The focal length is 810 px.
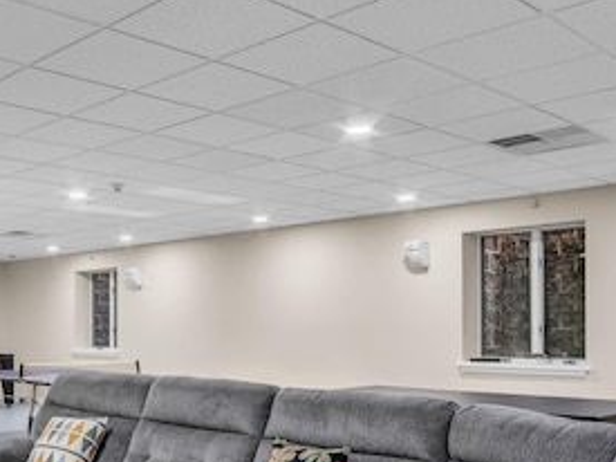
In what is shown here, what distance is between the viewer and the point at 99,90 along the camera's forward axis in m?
4.14

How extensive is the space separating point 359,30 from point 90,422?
2.24 meters

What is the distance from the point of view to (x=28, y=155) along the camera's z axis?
18.2ft

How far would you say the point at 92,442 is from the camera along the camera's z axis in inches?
150

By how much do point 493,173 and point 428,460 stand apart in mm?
4140

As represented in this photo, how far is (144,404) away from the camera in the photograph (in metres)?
3.90

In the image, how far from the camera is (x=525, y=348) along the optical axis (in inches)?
316

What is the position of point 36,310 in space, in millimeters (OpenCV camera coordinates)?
(-4487, 1309, 12825)

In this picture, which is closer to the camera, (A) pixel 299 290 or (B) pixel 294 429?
(B) pixel 294 429

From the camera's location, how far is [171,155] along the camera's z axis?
569cm

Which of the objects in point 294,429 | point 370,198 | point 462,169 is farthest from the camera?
point 370,198

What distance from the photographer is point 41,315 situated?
501 inches

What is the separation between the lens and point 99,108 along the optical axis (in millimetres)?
4467

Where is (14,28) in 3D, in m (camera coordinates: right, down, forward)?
(-1.21, -0.84, 3.24)

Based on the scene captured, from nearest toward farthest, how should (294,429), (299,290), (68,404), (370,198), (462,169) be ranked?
(294,429)
(68,404)
(462,169)
(370,198)
(299,290)

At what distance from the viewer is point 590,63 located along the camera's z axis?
409cm

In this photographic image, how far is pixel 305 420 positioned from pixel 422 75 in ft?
6.06

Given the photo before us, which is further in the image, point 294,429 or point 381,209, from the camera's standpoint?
point 381,209

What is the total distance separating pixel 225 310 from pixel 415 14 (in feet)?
23.5

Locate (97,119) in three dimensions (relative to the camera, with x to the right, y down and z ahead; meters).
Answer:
(-1.24, -0.66, 4.69)

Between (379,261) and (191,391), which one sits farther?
(379,261)

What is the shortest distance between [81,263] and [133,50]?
897 cm

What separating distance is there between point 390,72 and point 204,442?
1980mm
